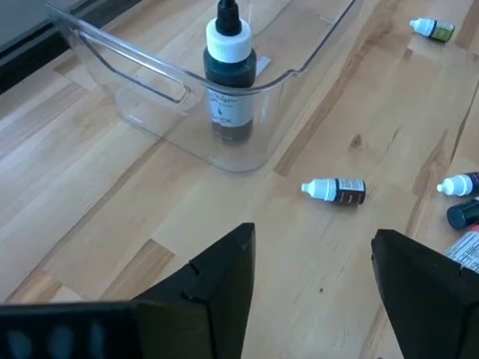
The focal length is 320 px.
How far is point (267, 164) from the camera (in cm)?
27.0
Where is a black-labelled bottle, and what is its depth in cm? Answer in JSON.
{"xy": [341, 190], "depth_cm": 24.7}
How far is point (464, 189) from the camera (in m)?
0.264
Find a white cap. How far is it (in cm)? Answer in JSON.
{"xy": [229, 48], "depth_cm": 19.3}
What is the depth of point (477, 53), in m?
0.373
